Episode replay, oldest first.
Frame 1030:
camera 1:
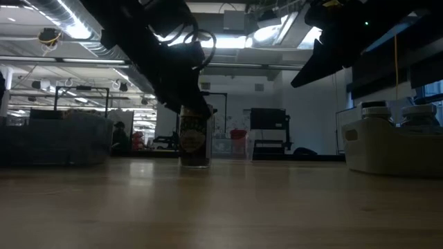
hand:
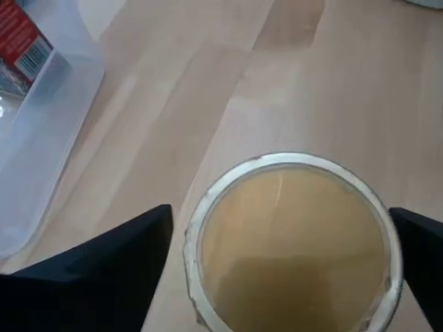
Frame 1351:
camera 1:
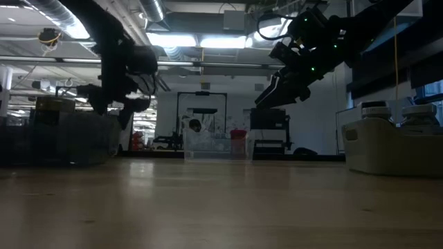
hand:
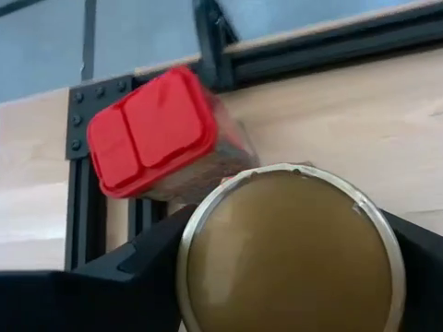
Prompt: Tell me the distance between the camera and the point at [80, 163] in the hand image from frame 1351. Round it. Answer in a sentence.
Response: The camera's distance to the point at [80, 163] in the hand image from frame 1351 comes out to 0.24 meters.

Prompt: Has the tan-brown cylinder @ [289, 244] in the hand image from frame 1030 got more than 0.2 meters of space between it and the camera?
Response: no

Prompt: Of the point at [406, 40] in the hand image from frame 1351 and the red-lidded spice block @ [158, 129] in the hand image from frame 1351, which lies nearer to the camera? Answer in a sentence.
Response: Measured from the camera, the closer of the point at [406, 40] in the hand image from frame 1351 and the red-lidded spice block @ [158, 129] in the hand image from frame 1351 is the red-lidded spice block @ [158, 129] in the hand image from frame 1351.

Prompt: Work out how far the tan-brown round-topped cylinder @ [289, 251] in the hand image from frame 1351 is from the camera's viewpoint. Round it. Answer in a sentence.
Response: Seen from the camera, the tan-brown round-topped cylinder @ [289, 251] in the hand image from frame 1351 lies at a depth of 0.07 meters.

